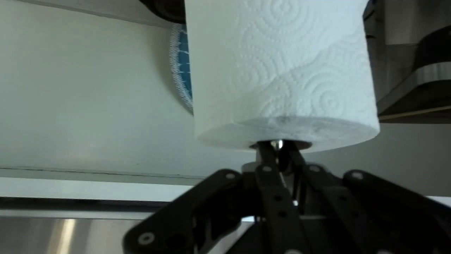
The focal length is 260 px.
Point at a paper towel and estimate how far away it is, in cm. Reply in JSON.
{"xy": [282, 80], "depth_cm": 12.9}
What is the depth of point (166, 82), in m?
0.680
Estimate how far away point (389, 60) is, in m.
0.552
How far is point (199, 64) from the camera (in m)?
0.158
